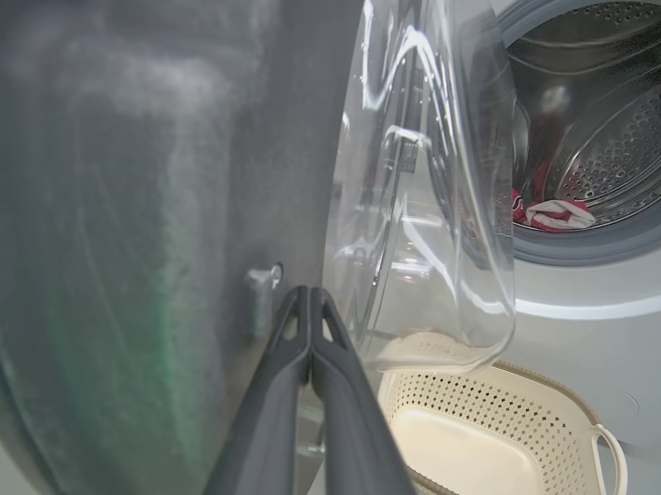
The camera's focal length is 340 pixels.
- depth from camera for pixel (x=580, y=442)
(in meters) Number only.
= 0.450
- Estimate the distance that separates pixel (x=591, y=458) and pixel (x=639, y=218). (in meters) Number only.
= 0.314
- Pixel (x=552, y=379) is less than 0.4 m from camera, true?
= no
